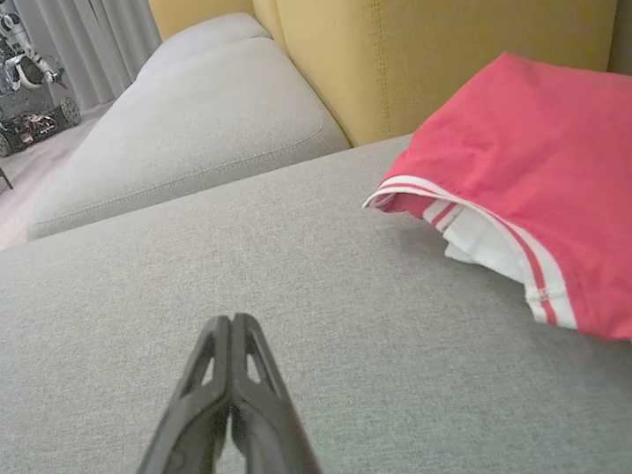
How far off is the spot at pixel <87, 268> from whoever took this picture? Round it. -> 15in
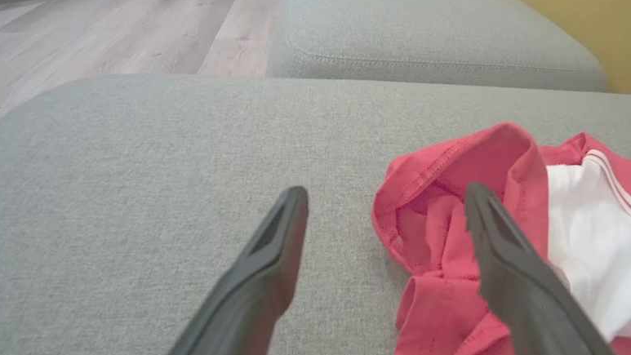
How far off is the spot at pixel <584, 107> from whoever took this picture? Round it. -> 14in
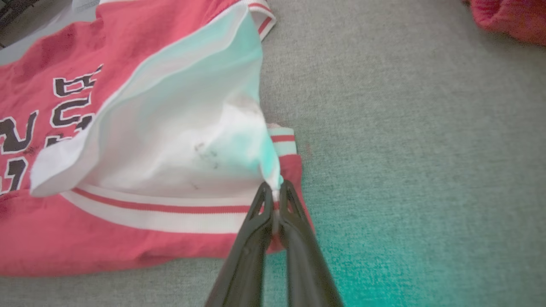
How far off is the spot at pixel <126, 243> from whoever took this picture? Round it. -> 4in
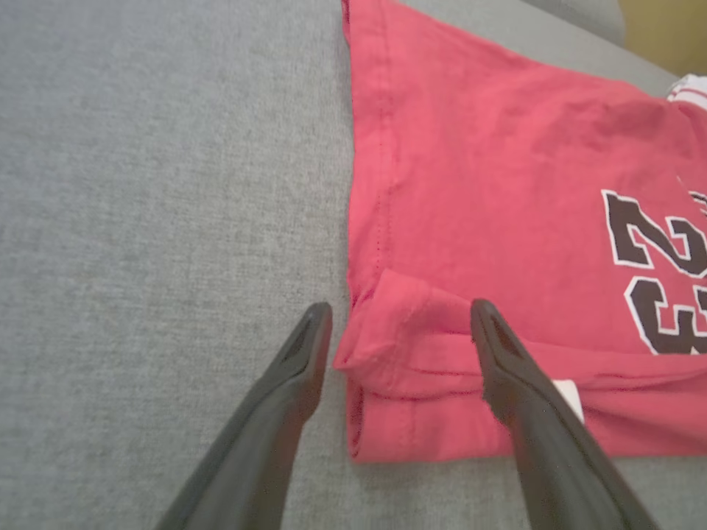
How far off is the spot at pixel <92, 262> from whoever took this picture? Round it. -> 5in
